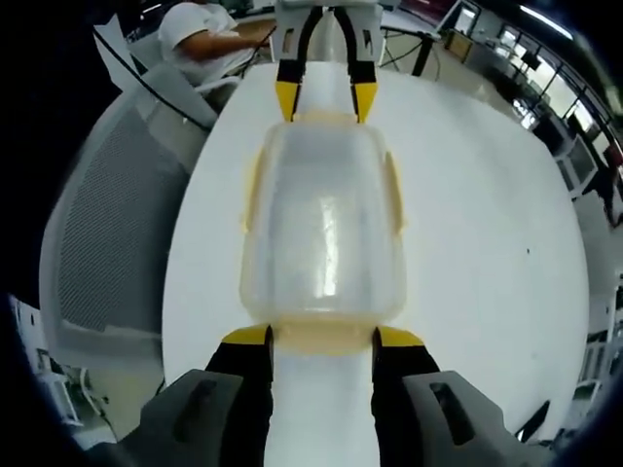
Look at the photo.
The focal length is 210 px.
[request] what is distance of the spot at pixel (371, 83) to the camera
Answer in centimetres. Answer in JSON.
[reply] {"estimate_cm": 14.4}
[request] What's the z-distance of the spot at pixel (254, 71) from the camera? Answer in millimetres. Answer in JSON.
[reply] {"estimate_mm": 372}
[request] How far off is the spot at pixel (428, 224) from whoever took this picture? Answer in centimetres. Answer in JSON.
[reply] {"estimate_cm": 23.9}
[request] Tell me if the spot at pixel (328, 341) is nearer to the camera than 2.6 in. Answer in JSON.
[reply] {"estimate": false}
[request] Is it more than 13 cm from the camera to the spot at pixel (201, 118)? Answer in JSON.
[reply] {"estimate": true}
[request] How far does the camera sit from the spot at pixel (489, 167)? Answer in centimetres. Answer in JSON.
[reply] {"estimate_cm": 28.8}
